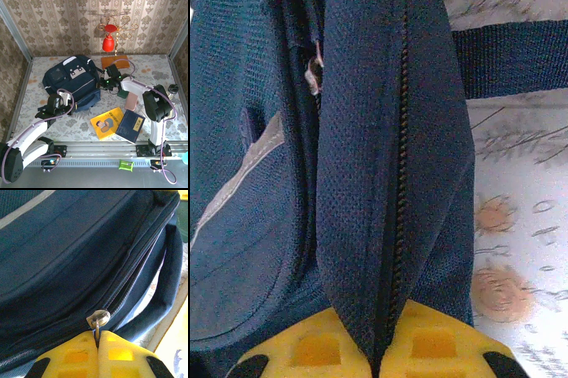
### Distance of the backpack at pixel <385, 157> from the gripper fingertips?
0.048 m

